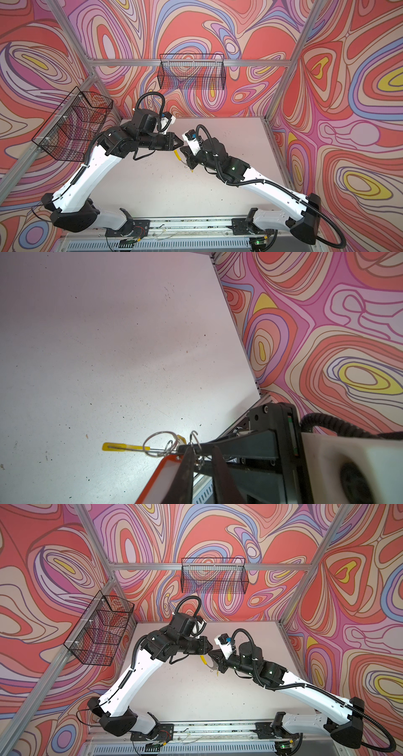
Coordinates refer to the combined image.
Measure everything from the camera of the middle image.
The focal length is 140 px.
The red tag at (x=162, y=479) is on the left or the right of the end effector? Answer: left
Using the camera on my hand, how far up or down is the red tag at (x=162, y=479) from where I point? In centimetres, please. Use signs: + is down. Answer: 1.1
